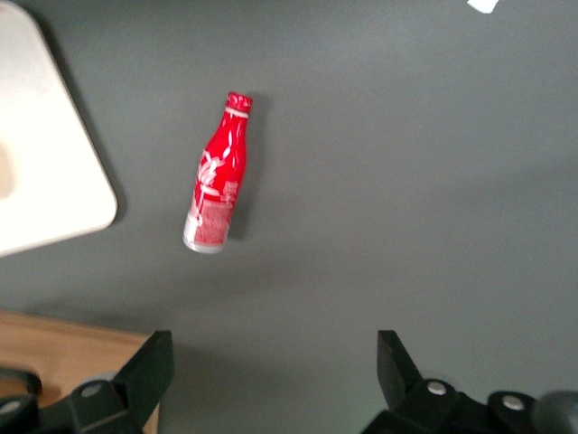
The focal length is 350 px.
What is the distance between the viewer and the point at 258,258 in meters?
0.473

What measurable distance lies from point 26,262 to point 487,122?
2.086 feet

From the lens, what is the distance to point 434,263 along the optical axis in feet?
1.549

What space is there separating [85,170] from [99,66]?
127 millimetres

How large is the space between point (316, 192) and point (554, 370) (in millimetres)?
467

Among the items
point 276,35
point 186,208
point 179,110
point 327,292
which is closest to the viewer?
point 276,35

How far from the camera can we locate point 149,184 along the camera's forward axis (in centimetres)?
44.3

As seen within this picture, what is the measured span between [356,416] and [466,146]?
1.469 feet

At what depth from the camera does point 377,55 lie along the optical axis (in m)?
0.390

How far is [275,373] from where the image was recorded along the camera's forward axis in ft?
1.767

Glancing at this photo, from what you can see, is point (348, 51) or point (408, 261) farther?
point (408, 261)

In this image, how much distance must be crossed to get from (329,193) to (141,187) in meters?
0.240

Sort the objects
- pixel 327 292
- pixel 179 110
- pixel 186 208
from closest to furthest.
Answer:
1. pixel 179 110
2. pixel 186 208
3. pixel 327 292

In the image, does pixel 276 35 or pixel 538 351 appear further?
pixel 538 351

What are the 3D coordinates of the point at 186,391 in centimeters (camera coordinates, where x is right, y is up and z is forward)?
(-17.1, -27.8, 55.4)

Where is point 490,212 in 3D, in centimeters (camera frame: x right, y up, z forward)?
(25.6, 0.6, 44.8)

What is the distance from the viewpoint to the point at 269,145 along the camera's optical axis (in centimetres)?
42.3

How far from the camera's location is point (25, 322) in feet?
1.657

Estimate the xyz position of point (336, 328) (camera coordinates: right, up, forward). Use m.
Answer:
(0.063, -0.163, 0.509)

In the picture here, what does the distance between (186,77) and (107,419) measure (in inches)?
15.43

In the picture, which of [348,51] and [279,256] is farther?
[279,256]

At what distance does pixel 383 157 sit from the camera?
1.400ft

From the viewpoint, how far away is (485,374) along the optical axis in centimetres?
53.4
